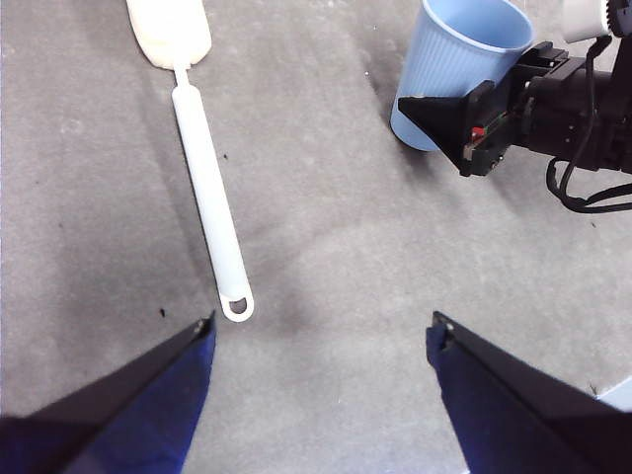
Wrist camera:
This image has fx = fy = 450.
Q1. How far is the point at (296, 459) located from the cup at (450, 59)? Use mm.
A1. approx. 273 mm

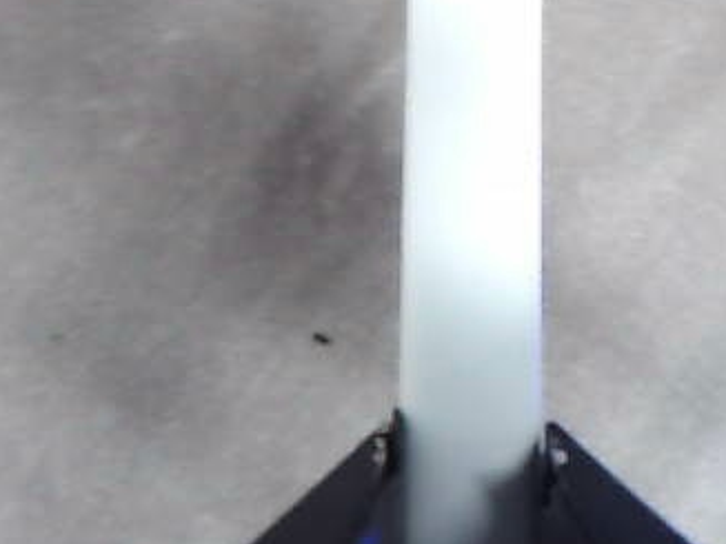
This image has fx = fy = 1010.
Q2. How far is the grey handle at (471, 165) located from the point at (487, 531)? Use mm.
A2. approx. 43 mm

